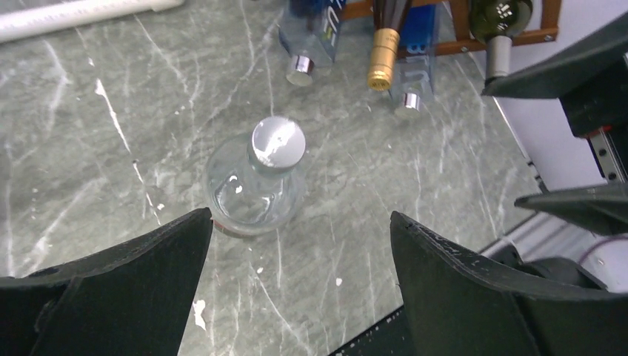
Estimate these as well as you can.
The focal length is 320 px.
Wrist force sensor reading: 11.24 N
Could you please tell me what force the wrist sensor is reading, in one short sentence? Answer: The wrist force sensor is reading 11.24 N.
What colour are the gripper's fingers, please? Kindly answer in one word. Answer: Black
depth of the silver cap at [279, 142] Answer: 18.7 centimeters.
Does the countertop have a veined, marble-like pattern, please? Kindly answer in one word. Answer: Yes
Distance from camera: which is greater, point [74, 250] or point [424, 332]? Answer: Point [74, 250].
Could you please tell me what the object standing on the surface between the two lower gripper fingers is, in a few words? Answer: A clear bottle with a cap
Work out how far the silver cap at [279, 142] is from point [27, 109]. Answer: 35.8 centimeters.
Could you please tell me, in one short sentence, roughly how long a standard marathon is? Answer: A standard marathon is about 42.2 kilometres long.
